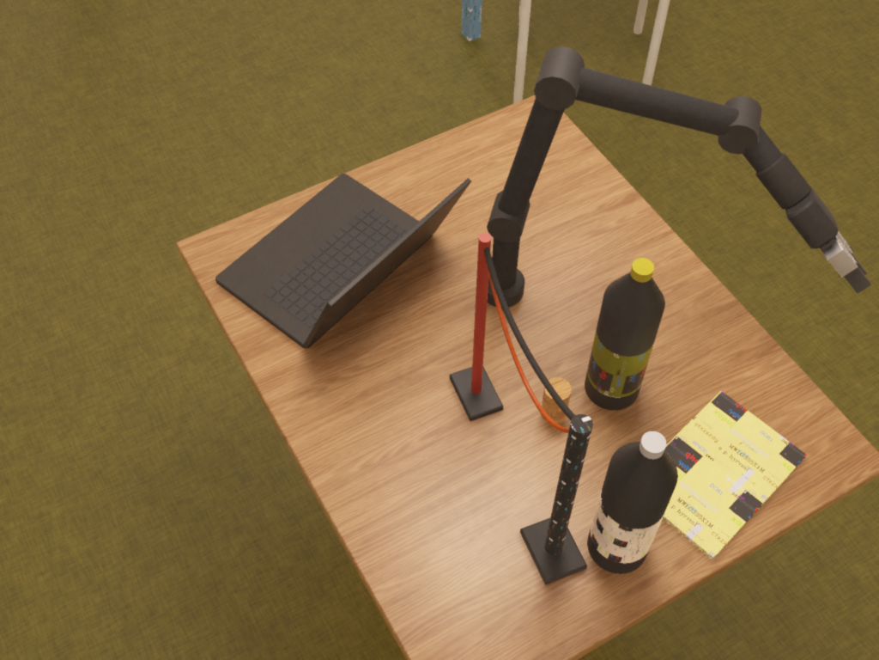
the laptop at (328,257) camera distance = 5.9 feet.
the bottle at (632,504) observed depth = 4.3 feet.
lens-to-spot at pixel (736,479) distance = 5.1 feet.
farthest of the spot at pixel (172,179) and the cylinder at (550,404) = The spot at pixel (172,179).
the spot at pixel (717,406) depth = 5.4 feet.
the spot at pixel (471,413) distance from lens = 5.3 feet.
